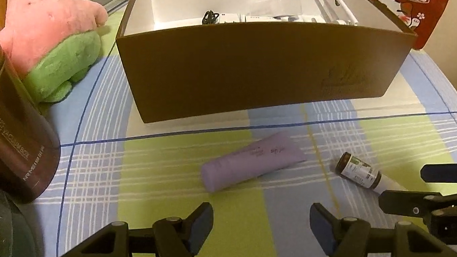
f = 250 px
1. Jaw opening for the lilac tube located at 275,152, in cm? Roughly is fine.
~3cm
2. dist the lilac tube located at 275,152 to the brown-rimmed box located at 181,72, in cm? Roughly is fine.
~12cm
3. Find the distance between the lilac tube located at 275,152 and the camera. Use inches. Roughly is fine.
~10in
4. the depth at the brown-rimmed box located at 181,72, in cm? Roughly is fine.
~22cm
